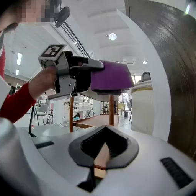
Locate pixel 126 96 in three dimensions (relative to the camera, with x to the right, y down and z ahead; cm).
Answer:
(294.9, -9.5, 550.6)

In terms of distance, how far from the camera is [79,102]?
96.01 inches

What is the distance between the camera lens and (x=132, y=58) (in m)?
4.164

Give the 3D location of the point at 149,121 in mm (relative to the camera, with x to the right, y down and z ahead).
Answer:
(383, 183, 317)

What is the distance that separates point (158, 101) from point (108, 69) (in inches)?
8.03

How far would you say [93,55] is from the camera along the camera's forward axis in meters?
4.120

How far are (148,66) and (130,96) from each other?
19.871 ft

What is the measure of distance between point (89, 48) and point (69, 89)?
5.193 m

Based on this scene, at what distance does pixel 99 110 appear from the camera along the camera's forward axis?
18.078 ft

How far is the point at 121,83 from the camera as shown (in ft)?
0.555

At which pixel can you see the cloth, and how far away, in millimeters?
(110, 78), 171 millimeters

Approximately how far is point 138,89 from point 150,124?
0.298 m

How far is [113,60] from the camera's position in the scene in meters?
5.151

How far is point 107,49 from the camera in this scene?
13.676 feet

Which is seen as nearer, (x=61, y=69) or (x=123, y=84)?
(x=61, y=69)

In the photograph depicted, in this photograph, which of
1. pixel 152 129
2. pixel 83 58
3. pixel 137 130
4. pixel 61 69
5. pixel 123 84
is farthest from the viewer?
pixel 137 130

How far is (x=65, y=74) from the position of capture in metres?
0.128

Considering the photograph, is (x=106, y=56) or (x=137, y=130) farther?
(x=106, y=56)
